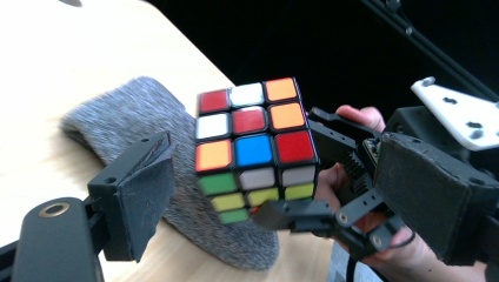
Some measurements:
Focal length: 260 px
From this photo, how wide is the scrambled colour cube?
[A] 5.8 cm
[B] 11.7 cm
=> A
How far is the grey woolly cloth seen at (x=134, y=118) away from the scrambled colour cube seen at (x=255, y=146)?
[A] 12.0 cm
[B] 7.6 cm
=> A
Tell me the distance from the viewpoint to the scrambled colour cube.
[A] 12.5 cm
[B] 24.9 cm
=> A
